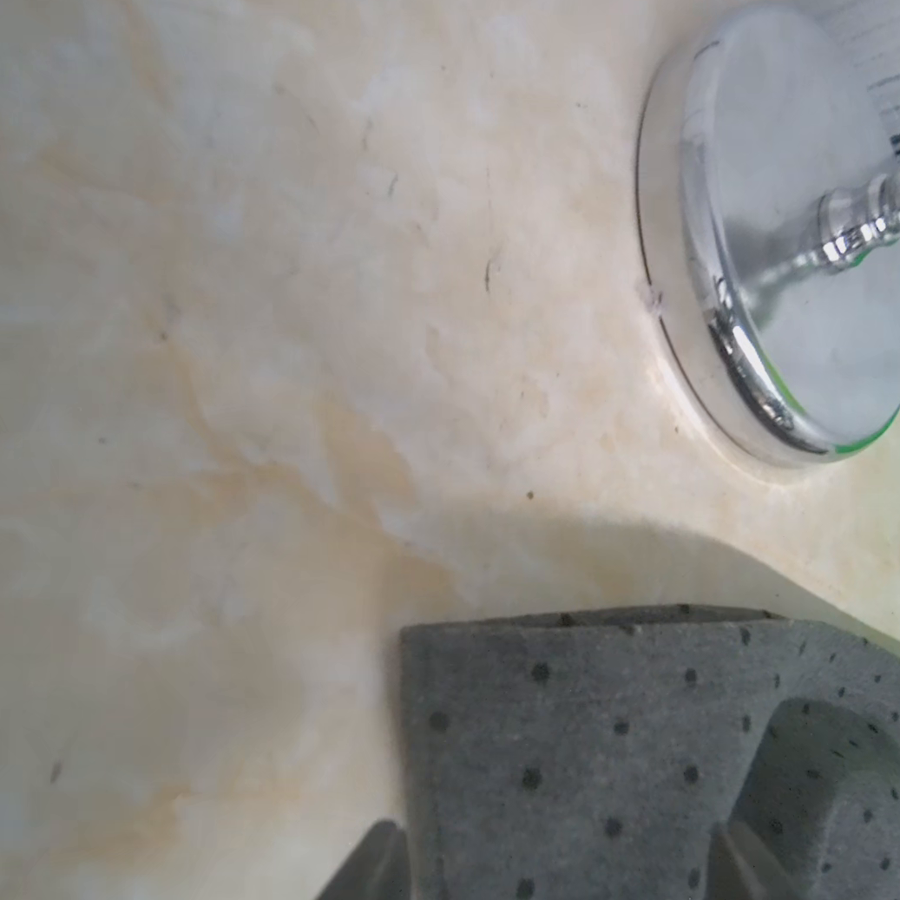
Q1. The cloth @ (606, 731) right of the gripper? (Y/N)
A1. Y

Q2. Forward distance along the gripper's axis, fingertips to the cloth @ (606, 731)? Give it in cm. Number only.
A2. 3.8

